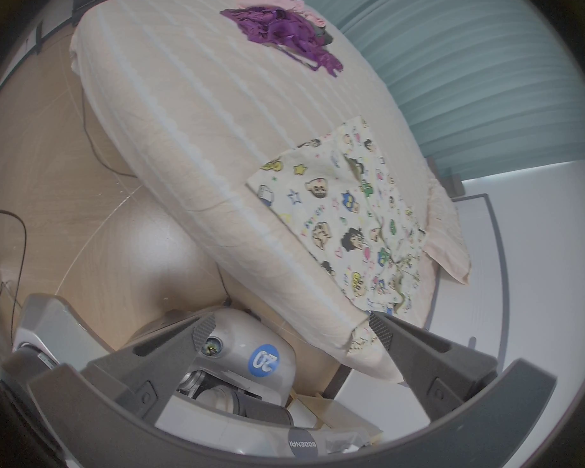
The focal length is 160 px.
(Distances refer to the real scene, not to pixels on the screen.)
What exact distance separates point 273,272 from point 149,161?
0.811ft

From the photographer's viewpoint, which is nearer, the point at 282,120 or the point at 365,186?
the point at 282,120

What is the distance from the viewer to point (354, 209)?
0.35 metres

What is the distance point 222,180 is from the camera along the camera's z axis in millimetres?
203

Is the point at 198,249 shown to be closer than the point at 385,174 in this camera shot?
No

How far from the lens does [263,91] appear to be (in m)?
0.25

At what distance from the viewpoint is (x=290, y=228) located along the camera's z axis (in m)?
0.24

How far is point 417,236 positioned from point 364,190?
370 millimetres

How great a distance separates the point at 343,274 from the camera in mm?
304

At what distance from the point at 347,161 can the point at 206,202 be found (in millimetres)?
315

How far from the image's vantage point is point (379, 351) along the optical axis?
384 mm

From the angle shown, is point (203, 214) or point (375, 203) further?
point (375, 203)

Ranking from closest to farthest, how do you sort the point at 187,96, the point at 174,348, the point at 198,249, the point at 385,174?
the point at 174,348 → the point at 187,96 → the point at 385,174 → the point at 198,249

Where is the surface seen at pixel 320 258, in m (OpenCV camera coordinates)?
(0.047, 0.041, 0.272)

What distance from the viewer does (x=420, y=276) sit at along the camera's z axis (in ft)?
2.01

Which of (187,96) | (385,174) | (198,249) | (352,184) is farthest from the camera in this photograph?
(198,249)

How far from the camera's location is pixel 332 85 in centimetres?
38.8

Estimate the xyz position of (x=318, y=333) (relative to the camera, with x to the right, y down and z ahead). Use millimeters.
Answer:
(59, 229, 339)

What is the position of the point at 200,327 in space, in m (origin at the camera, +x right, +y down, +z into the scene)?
(-0.051, 0.052, 0.077)

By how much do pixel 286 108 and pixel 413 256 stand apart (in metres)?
0.61

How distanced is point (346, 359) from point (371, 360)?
7.7 cm

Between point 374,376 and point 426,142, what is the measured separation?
6.030ft

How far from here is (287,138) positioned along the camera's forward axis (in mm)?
268
